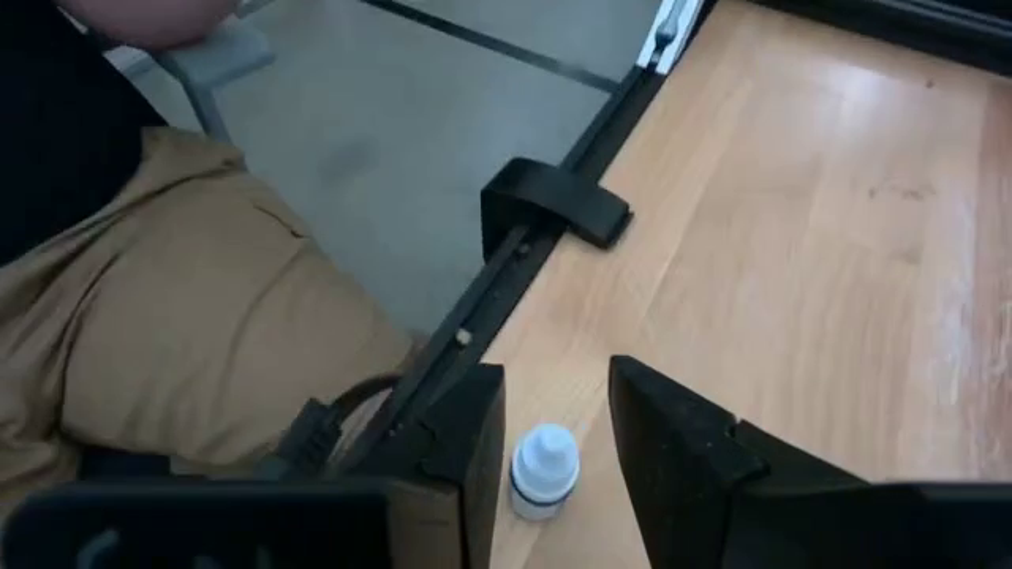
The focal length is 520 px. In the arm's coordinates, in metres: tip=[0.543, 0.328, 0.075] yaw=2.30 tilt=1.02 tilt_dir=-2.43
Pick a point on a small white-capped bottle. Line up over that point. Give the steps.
Small white-capped bottle: at (541, 468)
Going straight down, the gripper lands at: (550, 414)
Gap right in the picture ≈ -0.002 m
Gap up in the picture ≈ -0.011 m
Picture right, in the arm's axes = (cos(yaw), sin(yaw)) = (cos(2.30), sin(2.30)) = (-0.666, 0.746)
Picture up, in the arm's axes = (-sin(yaw), cos(yaw)) = (-0.746, -0.666)
Move = gap right · picture right + gap up · picture up = -0.002 · (-0.666, 0.746) + (-0.011) · (-0.746, -0.666) = (0.010, 0.006) m
New position = tip + move = (0.543, 0.328) + (0.010, 0.006) = (0.553, 0.334) m
Distance to move = √(0.010² + 0.006²) = 0.012 m
Lined up before moving (within 0.02 m)? 0.012 < 0.02, so yes
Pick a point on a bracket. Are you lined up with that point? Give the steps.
Bracket: at (554, 196)
Going straight down, the gripper lands at: (550, 414)
Gap right in the picture ≈ 0.008 m
Gap up in the picture ≈ 0.107 m
Picture right, in the arm's axes = (cos(yaw), sin(yaw)) = (cos(2.30), sin(2.30)) = (-0.666, 0.746)
Picture up, in the arm's axes = (-sin(yaw), cos(yaw)) = (-0.746, -0.666)
Move = gap right · picture right + gap up · picture up = 0.008 · (-0.666, 0.746) + 0.107 · (-0.746, -0.666) = (-0.085, -0.065) m
New position = tip + move = (0.543, 0.328) + (-0.085, -0.065) = (0.458, 0.263) m
Distance to move = √((-0.085)² + (-0.065)²) = 0.107 m
Lined up (within 0.02 m)? 0.107 ≥ 0.02, so no
